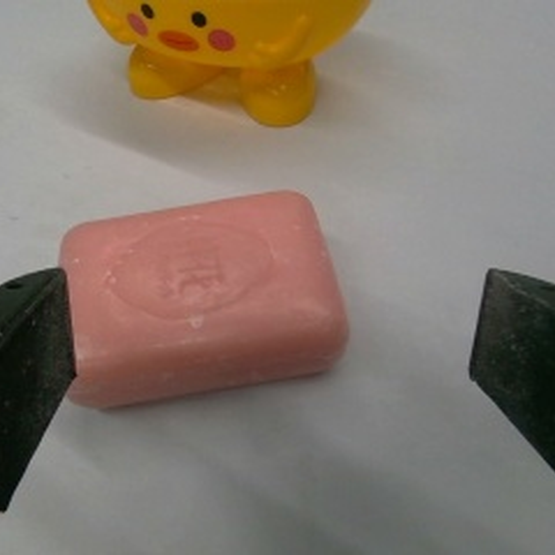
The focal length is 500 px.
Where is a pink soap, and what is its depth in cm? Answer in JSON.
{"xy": [209, 313], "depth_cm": 12.7}
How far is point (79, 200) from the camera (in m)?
0.20
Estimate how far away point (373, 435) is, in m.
0.13
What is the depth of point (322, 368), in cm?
13.9
